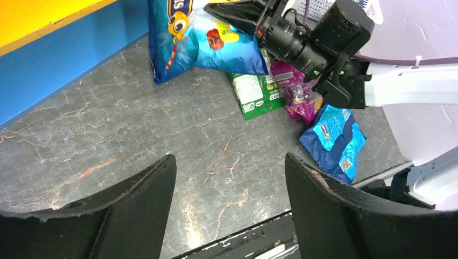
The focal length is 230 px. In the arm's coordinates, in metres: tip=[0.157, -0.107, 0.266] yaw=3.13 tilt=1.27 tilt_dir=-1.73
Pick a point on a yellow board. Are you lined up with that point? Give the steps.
Yellow board: at (32, 18)
Going straight down, the gripper lands at: (156, 193)
Error right in the picture ≈ -0.161 m
Error up in the picture ≈ 0.150 m
Picture right, in the arm's axes = (cos(yaw), sin(yaw)) = (cos(3.13), sin(3.13)) = (-1.000, 0.012)
Picture up, in the arm's axes = (-sin(yaw), cos(yaw)) = (-0.012, -1.000)
Move = error right × picture right + error up × picture up = -0.161 × (-1.000, 0.012) + 0.150 × (-0.012, -1.000) = (0.159, -0.152) m
New position = tip + move = (0.157, -0.107) + (0.159, -0.152) = (0.316, -0.259) m
Distance to move = √(0.159² + (-0.152)²) = 0.220 m
Lined up (within 0.02 m)? 0.220 ≥ 0.02, so no
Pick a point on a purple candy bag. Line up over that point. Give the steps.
Purple candy bag: at (304, 101)
Going straight down, the gripper lands at: (156, 193)
Error right in the picture ≈ 0.286 m
Error up in the picture ≈ 0.204 m
Picture right, in the arm's axes = (cos(yaw), sin(yaw)) = (cos(3.13), sin(3.13)) = (-1.000, 0.012)
Picture up, in the arm's axes = (-sin(yaw), cos(yaw)) = (-0.012, -1.000)
Move = error right × picture right + error up × picture up = 0.286 × (-1.000, 0.012) + 0.204 × (-0.012, -1.000) = (-0.288, -0.201) m
New position = tip + move = (0.157, -0.107) + (-0.288, -0.201) = (-0.131, -0.308) m
Distance to move = √((-0.288)² + (-0.201)²) = 0.351 m
Lined up before moving (within 0.02 m)? 0.351 ≥ 0.02, so no
